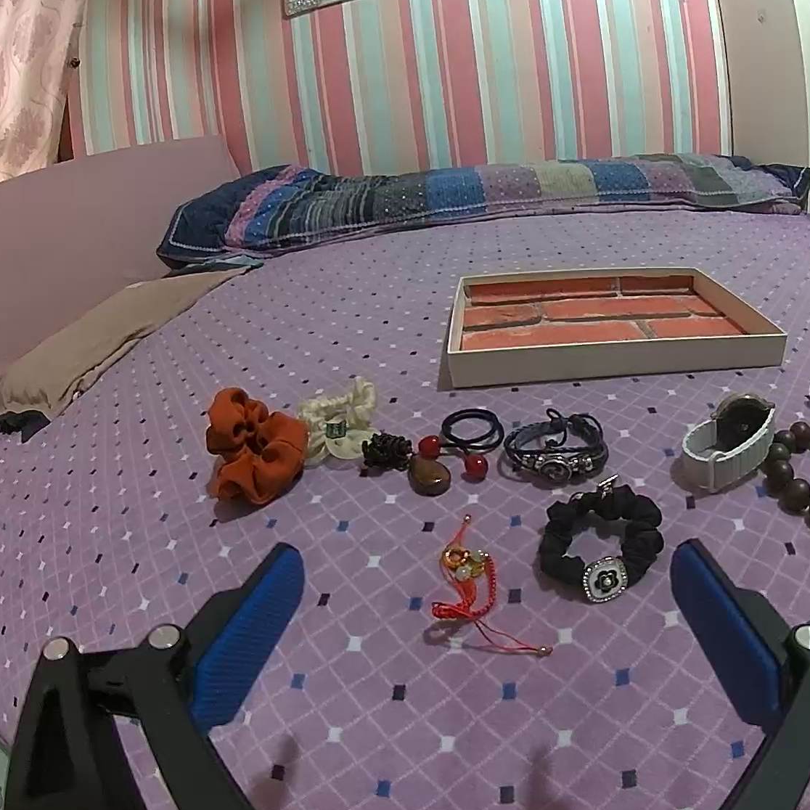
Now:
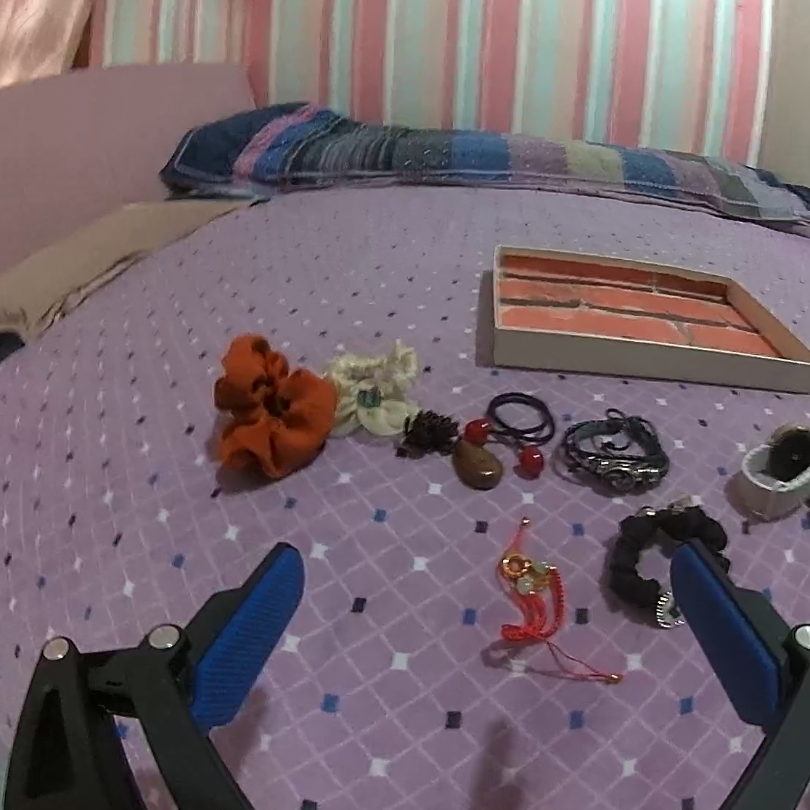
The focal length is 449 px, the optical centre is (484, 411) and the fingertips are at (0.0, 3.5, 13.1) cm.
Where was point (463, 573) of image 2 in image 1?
[409, 566]
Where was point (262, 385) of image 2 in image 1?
[242, 429]
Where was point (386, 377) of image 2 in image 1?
[352, 410]
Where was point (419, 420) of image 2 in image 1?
[373, 442]
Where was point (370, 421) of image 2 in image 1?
[336, 449]
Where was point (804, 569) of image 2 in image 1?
[757, 536]
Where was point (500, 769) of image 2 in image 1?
[439, 737]
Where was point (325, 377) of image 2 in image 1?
[299, 416]
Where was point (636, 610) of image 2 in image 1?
[566, 587]
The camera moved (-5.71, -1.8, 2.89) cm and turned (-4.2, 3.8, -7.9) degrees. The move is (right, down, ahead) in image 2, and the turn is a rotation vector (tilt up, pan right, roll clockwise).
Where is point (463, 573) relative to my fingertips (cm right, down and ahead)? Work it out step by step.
Match in image 1: (409, 566)
Lens distortion: small
Corrected for the turn = (409, 566) rotated by (4.2, -3.8, 7.9) degrees = (362, 518)
Shift in x = 362 - 463 = -101 px
Pixels from centre = 362 - 484 = -122 px
Depth = (focal length · move right - pixels from centre · move ahead) / shift = (449 · (-5.71) - (-122) · 2.89) / (-101) = (-2563.79 - (-352.58)) / (-101) = -2211.21 / (-101) = 21.9 cm
Right of the camera ≈ -1.1 cm
Down from the camera ≈ 8.3 cm
Offset = (right, down, depth) - fingertips = (-1.1, 8.3, 21.9) - (0.0, 3.5, 13.1) = (-1.1, 4.8, 8.8) cm
Would closing now pinch that exact spot? no
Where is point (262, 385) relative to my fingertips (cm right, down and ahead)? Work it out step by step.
Match in image 1: (242, 429)
Lens distortion: too large to triangulate
Depth ≈ 25.3 cm
Right of the camera ≈ -13.8 cm
Down from the camera ≈ -1.6 cm
Offset = (right, down, depth) - fingertips = (-13.8, -1.6, 25.3) - (0.0, 3.5, 13.1) = (-13.8, -5.1, 12.2) cm
Would closing now pinch that exact spot? no
